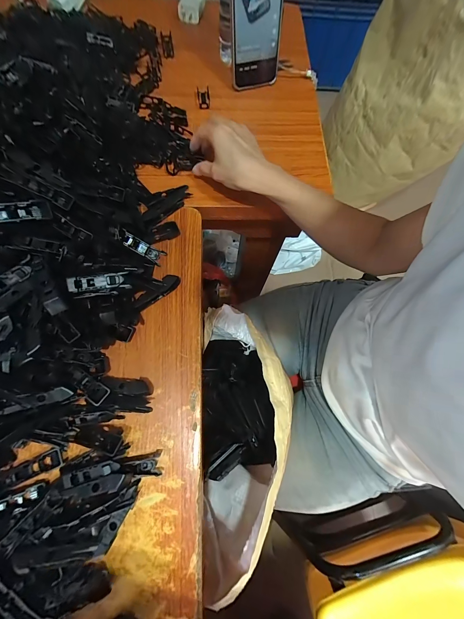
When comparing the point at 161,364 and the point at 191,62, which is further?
the point at 191,62

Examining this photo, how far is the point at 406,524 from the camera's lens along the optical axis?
19.97 inches

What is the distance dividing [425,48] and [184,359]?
2.731 feet

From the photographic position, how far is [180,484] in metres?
0.270

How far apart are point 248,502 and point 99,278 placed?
341 millimetres

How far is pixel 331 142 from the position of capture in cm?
79.6

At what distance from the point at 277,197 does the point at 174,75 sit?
0.337 metres

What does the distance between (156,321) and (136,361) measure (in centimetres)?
5.3

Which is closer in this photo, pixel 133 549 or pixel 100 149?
pixel 133 549

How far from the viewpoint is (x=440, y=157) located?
65.7 centimetres

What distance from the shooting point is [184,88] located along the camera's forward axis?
0.445 metres

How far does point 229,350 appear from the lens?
0.421m

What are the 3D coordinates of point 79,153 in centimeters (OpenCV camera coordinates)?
(-19.7, -20.2, 32.9)

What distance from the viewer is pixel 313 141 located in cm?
41.1

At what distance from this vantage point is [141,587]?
0.244 m

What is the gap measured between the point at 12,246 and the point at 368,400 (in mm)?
419

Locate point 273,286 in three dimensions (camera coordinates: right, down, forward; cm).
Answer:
(16.3, -8.9, 100.3)

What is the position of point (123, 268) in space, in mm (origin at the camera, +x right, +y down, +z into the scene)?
(-121, -46, 284)

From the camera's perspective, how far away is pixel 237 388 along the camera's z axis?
377 mm

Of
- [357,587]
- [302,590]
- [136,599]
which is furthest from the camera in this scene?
[302,590]

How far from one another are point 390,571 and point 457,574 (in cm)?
9.3

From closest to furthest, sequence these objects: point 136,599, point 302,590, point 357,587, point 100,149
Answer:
point 136,599
point 100,149
point 357,587
point 302,590
